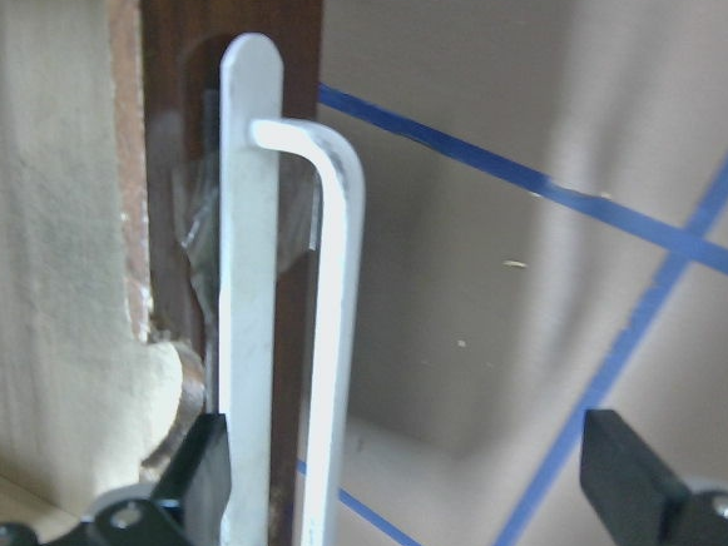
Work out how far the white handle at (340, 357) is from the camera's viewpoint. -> 16.6 centimeters
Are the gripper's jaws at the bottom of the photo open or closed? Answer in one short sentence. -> The gripper's jaws are open.
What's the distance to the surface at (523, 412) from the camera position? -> 30.1 centimeters
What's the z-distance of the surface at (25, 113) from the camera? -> 26.3 centimeters
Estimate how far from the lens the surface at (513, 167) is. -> 27.2 centimeters
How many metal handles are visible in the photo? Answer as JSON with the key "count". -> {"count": 1}
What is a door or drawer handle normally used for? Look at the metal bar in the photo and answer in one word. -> Pulling
